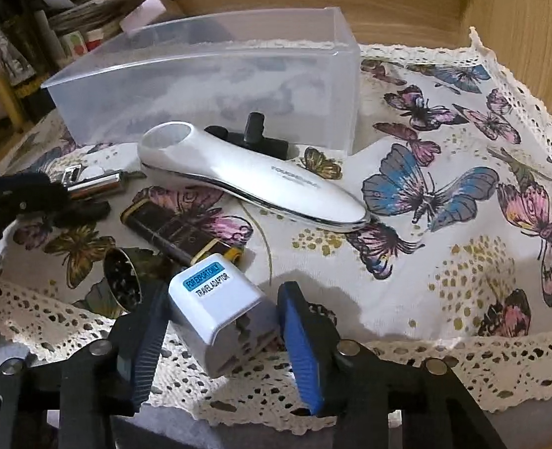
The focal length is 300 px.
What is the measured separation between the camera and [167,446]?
8.9 centimetres

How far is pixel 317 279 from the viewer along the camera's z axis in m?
0.143

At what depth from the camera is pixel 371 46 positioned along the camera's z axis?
1.113 ft

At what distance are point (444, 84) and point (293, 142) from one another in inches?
8.76

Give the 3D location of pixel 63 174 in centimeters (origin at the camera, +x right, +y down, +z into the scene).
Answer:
(-17.6, -4.2, 20.9)

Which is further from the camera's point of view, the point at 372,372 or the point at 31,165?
the point at 31,165

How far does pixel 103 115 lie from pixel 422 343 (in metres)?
0.265

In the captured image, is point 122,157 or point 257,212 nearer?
point 257,212

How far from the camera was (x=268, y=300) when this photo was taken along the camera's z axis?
10.2cm

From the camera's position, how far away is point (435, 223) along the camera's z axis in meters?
0.145

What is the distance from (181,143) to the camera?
0.168 m

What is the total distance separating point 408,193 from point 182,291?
14.6cm

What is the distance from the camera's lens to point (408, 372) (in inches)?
2.83

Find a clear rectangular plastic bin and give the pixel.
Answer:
[210, 86]

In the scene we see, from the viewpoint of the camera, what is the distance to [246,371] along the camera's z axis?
11.0 cm

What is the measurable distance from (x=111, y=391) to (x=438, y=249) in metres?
0.136

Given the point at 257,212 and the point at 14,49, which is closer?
the point at 257,212

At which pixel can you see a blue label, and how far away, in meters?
[203,276], 0.103 meters

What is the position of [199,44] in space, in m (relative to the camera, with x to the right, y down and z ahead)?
(-0.088, -0.226, 0.326)
